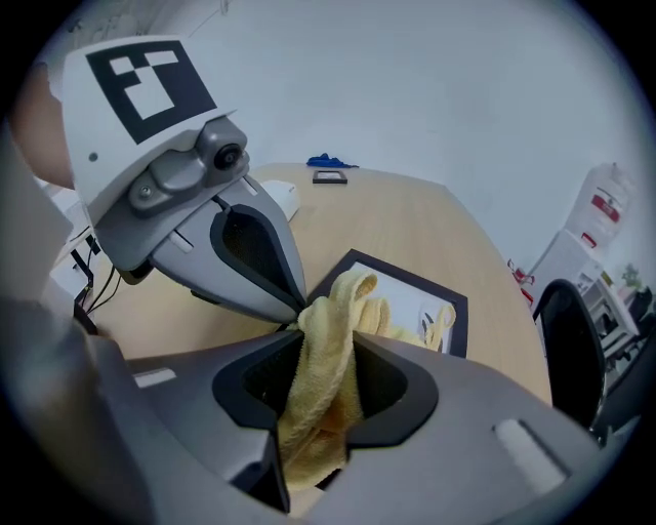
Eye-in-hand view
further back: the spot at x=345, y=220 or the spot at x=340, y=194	The spot at x=340, y=194.
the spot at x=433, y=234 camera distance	261 mm.
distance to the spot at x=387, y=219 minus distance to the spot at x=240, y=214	201 mm.
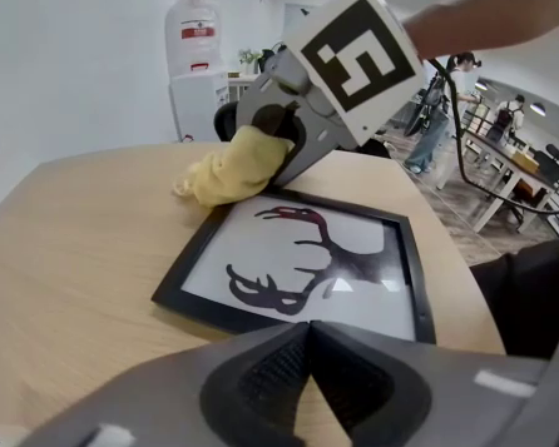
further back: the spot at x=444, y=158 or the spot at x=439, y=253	The spot at x=444, y=158.
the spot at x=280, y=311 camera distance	120 mm.
